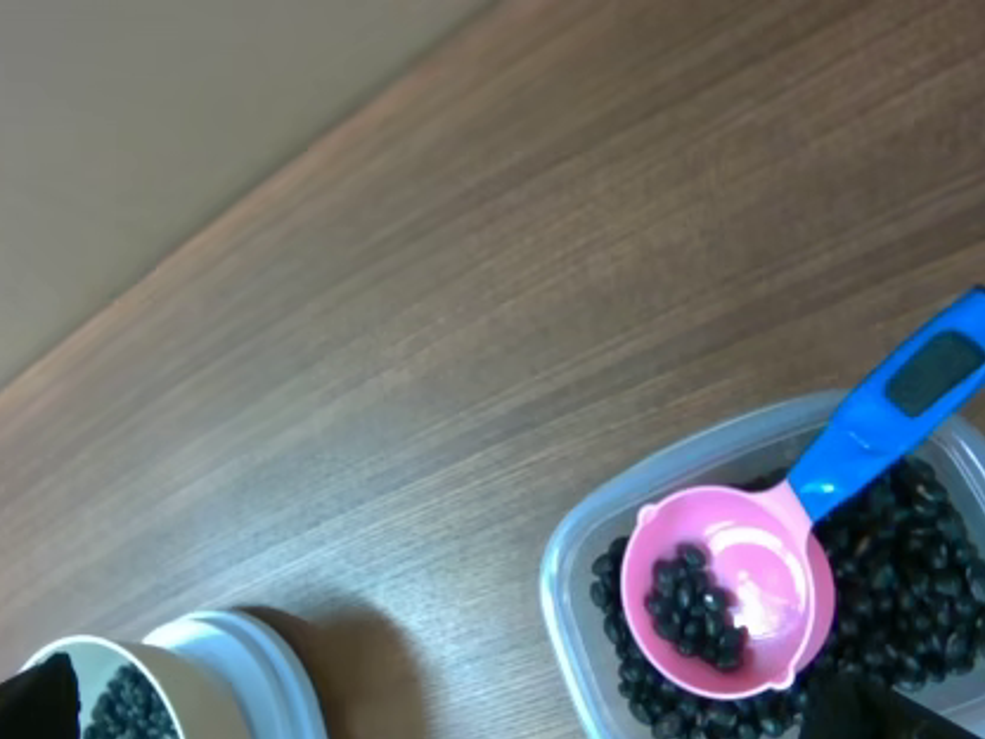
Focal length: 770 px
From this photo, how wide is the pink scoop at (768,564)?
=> 7.5 cm
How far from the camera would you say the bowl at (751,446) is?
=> 26.9 cm
